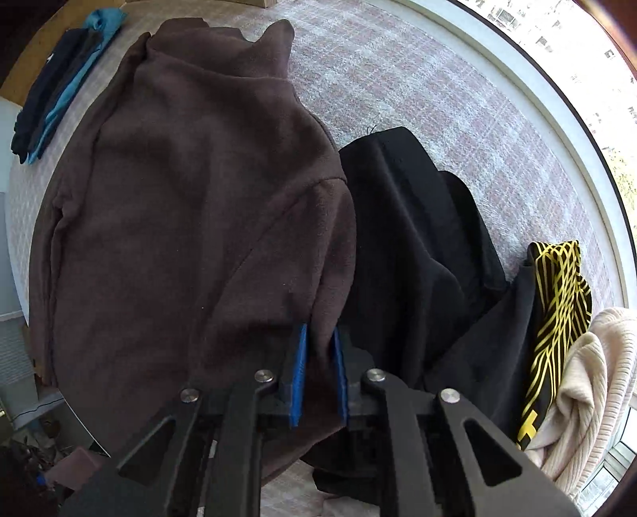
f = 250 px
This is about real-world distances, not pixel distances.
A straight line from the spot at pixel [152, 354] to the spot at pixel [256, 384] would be 121 mm long.
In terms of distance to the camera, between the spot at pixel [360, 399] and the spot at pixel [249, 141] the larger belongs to the spot at pixel [249, 141].
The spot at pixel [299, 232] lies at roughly 123 mm from the camera.
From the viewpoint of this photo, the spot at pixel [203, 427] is 60 mm away.
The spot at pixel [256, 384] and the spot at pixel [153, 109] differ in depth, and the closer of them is the spot at pixel [256, 384].
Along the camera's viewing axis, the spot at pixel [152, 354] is 139 mm out.
